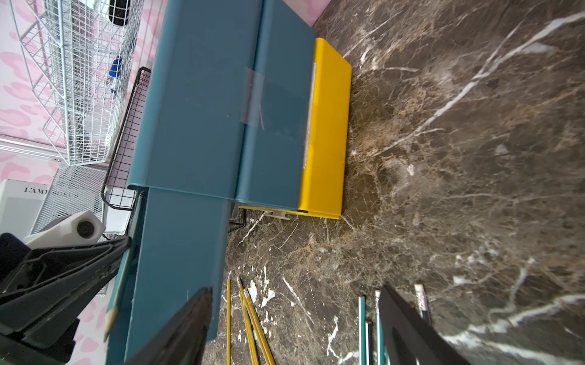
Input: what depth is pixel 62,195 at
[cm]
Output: Looks like 57.3 cm.
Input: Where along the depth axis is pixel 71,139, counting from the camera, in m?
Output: Its depth is about 0.518 m.
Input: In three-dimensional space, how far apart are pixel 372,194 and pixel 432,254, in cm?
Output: Looks like 8.1 cm.
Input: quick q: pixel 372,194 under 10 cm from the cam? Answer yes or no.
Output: No.
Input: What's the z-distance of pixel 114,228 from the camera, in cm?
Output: Close to 42.8 cm.
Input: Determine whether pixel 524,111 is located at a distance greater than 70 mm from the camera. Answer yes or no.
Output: Yes.
